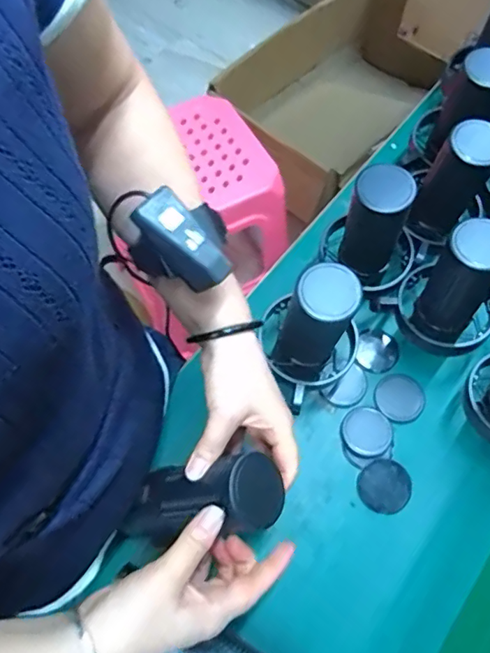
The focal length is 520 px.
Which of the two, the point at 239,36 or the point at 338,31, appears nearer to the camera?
the point at 338,31

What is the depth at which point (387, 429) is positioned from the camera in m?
0.53

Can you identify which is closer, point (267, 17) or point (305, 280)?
point (305, 280)

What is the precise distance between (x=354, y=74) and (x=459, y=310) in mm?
1219

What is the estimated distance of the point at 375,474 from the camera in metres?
0.51

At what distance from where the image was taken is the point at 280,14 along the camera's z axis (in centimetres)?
193.6

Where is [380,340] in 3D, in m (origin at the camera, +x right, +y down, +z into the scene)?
(0.153, 0.015, 0.588)

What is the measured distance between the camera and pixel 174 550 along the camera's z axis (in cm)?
34.0

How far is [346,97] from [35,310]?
1.49 m

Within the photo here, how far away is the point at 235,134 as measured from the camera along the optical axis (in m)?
1.05

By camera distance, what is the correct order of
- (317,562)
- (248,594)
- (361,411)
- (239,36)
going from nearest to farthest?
(248,594), (317,562), (361,411), (239,36)

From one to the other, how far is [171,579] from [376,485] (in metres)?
0.24

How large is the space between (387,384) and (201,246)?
302 millimetres

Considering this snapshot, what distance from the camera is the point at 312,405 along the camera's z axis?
54.7 centimetres

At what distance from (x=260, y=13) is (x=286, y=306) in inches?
72.35

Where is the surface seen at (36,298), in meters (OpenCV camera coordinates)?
(-0.075, -0.010, 0.188)

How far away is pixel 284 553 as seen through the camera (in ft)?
1.25

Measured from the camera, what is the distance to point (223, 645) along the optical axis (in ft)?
1.36

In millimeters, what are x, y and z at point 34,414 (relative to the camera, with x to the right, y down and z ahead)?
(-91, 38, 225)

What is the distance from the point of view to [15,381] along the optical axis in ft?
0.65

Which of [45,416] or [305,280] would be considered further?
[305,280]

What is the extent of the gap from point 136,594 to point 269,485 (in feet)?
0.39

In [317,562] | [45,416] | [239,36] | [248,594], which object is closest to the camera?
[45,416]
